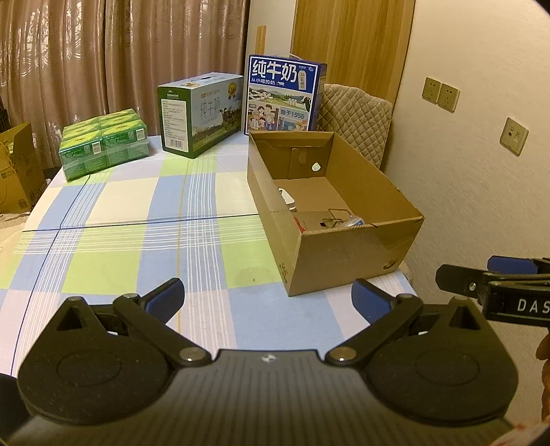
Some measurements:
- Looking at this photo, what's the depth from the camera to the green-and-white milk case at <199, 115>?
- 62.4 cm
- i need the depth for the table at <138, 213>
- 48.4 cm
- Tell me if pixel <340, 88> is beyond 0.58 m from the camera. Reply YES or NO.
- YES
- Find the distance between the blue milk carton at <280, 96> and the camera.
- 69.9 cm
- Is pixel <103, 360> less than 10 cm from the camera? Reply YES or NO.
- YES
